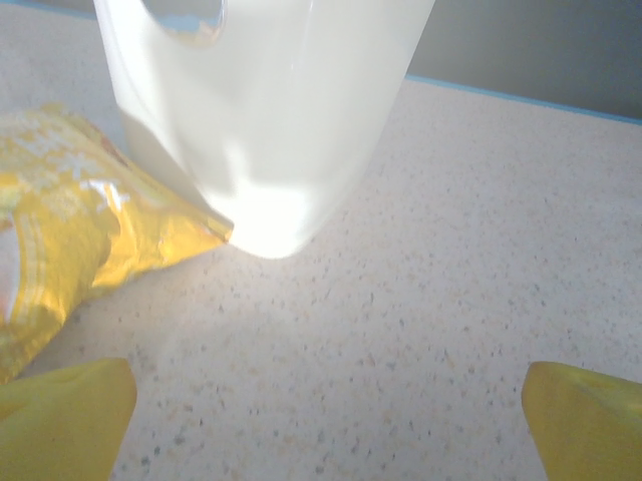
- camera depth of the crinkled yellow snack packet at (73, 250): 14 cm
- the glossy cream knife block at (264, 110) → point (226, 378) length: 11 cm
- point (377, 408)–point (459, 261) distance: 11 cm
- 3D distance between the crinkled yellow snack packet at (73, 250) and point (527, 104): 47 cm
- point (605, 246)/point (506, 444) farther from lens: point (605, 246)
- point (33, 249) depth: 13 cm
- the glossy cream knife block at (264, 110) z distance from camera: 15 cm
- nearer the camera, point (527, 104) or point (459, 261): point (459, 261)
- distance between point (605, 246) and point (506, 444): 19 cm
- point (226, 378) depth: 16 cm
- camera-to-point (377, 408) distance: 17 cm
